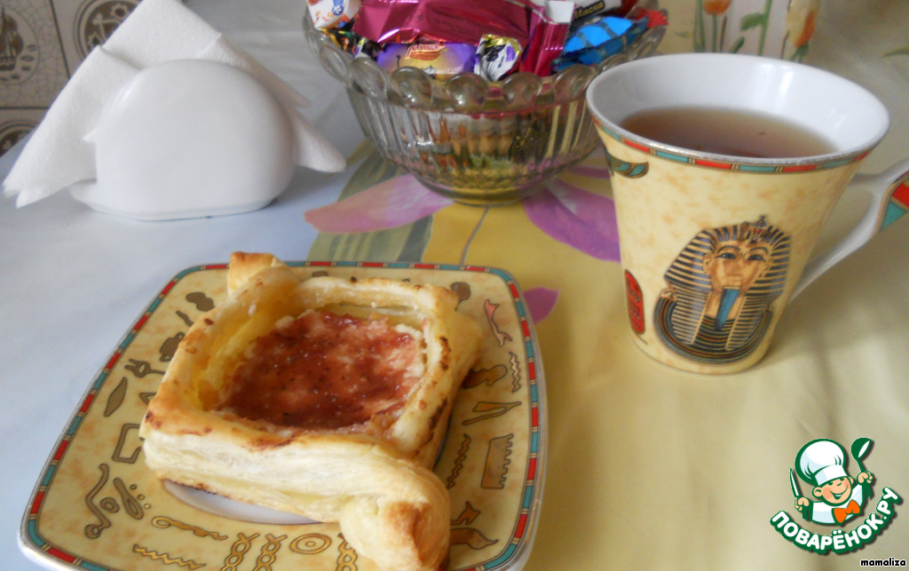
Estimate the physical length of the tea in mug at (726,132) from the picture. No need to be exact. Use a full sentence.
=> From one end to the other, the tea in mug at (726,132) is roughly 78 mm.
